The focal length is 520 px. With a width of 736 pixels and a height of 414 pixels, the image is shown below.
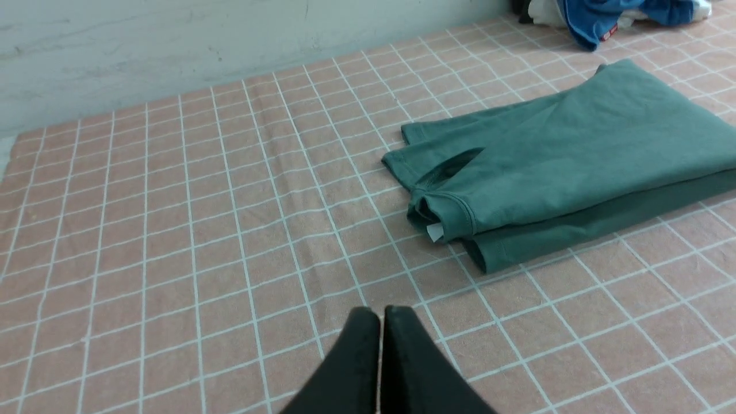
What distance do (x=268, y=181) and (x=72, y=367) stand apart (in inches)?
10.54

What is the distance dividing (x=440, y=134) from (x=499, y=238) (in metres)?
0.207

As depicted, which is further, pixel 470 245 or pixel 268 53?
pixel 268 53

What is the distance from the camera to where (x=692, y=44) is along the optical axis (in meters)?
0.726

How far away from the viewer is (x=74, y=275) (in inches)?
20.48

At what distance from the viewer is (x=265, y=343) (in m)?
0.433

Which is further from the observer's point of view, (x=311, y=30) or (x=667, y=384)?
(x=311, y=30)

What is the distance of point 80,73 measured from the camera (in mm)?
746

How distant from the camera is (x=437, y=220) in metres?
0.466

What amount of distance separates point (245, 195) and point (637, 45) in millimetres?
586

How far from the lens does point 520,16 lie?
0.835 m

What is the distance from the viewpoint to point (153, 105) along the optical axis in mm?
772

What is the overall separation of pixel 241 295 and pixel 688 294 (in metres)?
0.378

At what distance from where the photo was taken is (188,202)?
0.588m

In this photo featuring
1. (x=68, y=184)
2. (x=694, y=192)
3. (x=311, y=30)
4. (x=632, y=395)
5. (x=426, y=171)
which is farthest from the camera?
(x=311, y=30)

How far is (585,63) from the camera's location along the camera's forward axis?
71.9 centimetres

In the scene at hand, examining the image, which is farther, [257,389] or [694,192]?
[694,192]

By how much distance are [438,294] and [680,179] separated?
24.0 cm

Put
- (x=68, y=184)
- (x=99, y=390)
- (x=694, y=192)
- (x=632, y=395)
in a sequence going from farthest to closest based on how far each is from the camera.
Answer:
(x=68, y=184) → (x=694, y=192) → (x=99, y=390) → (x=632, y=395)

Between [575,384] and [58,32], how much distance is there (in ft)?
2.476

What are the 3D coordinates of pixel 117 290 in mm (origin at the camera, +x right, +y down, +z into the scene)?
(-241, 73, 497)

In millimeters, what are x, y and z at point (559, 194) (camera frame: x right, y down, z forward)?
(165, -17, 454)

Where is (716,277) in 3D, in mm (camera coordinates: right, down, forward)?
(286, 52, 430)
